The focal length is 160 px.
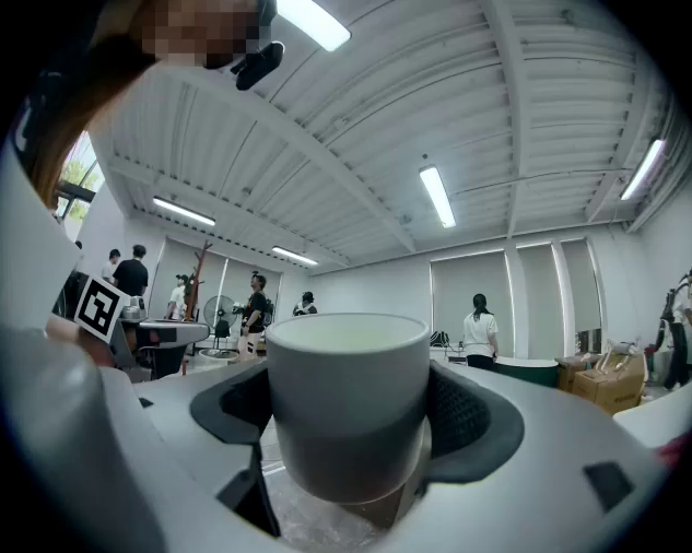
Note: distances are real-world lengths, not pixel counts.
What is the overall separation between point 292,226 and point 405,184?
254.7 centimetres

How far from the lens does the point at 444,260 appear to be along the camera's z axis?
3.62 metres

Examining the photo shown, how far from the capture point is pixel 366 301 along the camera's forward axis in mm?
4714

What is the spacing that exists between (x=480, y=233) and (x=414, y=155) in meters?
2.42

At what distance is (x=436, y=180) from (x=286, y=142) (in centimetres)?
185.8

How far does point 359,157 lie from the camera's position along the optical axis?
1.86 m

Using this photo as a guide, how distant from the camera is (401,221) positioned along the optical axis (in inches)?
94.62

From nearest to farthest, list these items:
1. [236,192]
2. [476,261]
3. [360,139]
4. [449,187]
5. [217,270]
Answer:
[360,139], [449,187], [236,192], [476,261], [217,270]

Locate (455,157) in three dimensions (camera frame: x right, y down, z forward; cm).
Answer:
(138.8, -151.4, 160.8)

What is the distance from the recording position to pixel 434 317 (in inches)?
136.08

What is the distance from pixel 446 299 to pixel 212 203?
17.475ft

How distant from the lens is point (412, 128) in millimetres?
1378

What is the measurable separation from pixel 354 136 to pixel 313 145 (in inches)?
19.33

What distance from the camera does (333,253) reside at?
4769 millimetres

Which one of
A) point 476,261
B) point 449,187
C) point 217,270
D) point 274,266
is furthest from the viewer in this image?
point 274,266

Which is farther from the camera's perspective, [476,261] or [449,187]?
[476,261]

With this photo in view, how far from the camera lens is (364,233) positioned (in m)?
3.68

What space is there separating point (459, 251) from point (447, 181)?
199.5 cm

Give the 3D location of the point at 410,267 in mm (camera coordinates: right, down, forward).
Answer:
(1670, -242, 4113)

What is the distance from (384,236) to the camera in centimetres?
376.1

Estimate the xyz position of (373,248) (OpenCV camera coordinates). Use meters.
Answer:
(0.742, -0.758, 4.416)

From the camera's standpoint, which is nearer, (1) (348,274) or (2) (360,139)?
(2) (360,139)

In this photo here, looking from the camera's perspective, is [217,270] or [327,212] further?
[217,270]
